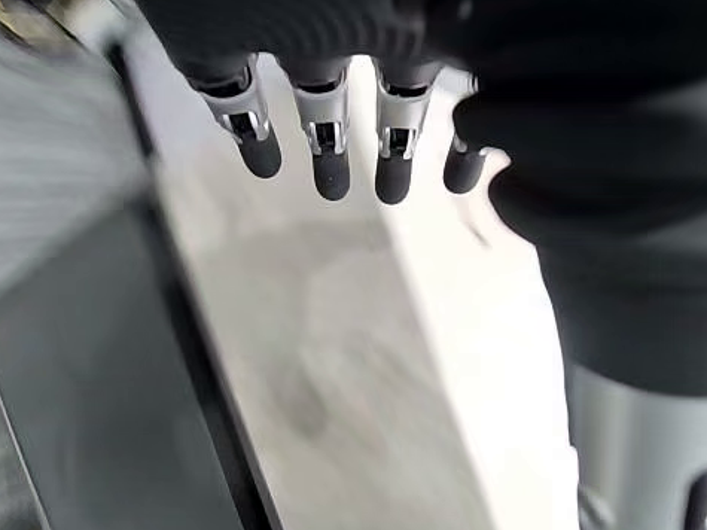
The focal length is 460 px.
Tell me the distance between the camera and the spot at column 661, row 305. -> About 6.1 centimeters.
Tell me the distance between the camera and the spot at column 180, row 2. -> About 7.9 centimeters.
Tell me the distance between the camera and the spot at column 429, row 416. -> About 28.3 centimeters.
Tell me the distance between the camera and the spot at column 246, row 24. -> About 7.9 centimeters.
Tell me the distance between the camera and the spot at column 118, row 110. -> About 98.6 centimeters.
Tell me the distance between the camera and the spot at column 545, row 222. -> About 6.5 centimeters.
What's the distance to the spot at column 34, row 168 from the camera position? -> About 83.6 centimeters.
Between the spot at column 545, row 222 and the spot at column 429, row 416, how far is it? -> About 24.1 centimeters.
